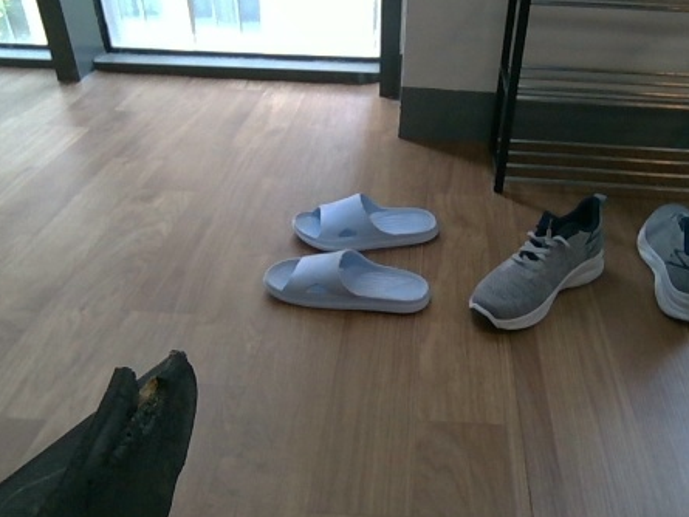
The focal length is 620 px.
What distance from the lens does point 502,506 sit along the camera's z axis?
63.3 cm

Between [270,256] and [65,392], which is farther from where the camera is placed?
[270,256]

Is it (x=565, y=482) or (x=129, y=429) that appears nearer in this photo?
(x=129, y=429)

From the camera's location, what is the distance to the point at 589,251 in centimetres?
93.1

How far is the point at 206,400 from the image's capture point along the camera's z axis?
29.99 inches

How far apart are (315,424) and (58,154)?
3.104 feet

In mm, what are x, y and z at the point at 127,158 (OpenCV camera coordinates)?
(-456, -211, 1329)

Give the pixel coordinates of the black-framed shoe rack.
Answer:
(657, 27)

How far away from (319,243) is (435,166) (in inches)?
14.73

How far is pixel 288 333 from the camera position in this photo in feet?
2.807

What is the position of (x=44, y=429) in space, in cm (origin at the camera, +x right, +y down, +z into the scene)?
(-34.0, 19.4, 72.4)

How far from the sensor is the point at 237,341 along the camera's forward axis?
2.767 ft

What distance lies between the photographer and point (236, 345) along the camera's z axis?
83.8 centimetres

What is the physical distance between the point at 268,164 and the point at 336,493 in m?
0.788

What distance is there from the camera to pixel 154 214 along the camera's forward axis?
112.7 cm

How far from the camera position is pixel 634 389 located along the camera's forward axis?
29.68 inches

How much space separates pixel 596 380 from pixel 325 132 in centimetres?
87.5

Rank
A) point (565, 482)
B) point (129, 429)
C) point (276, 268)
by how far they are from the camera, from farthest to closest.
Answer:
point (276, 268) > point (565, 482) > point (129, 429)
